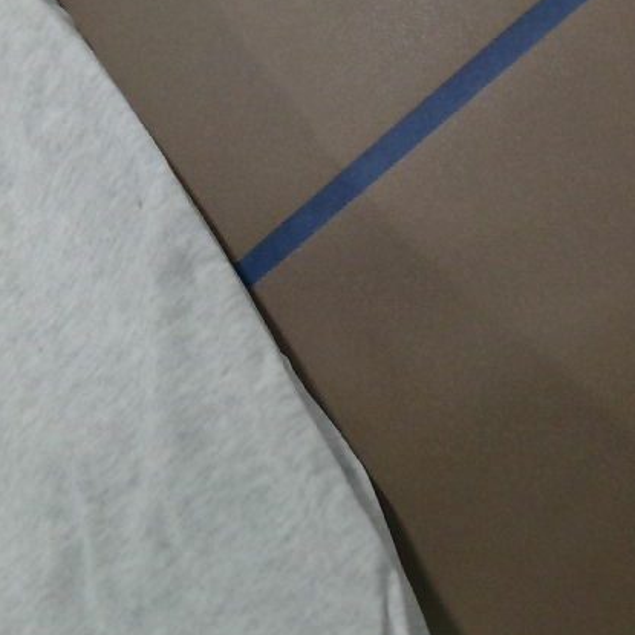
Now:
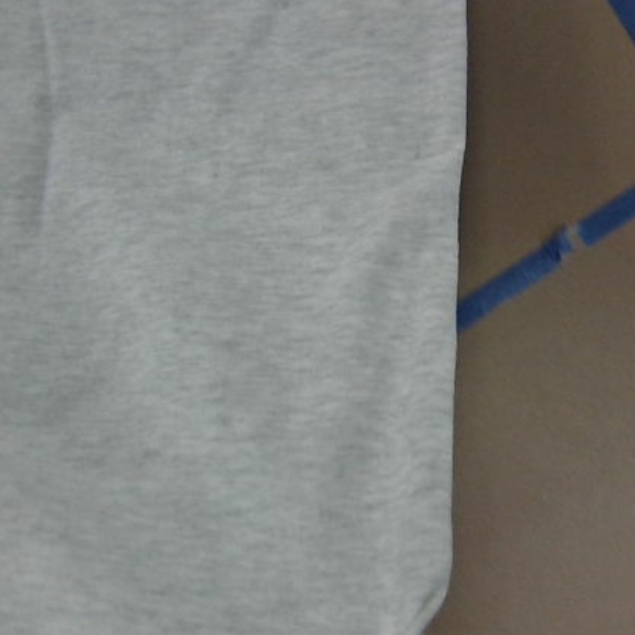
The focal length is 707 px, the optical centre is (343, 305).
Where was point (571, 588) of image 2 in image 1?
out of view
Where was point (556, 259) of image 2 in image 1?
out of view
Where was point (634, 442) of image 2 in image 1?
out of view
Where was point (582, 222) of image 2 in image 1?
out of view
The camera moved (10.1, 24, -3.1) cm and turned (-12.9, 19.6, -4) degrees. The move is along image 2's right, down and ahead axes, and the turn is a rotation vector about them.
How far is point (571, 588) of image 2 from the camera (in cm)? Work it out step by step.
Match in image 1: out of view, so can't triangulate
Depth by eye ~ 27.1 cm
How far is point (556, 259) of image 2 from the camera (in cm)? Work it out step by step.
Match in image 1: out of view, so can't triangulate
Depth by eye ~ 26.4 cm
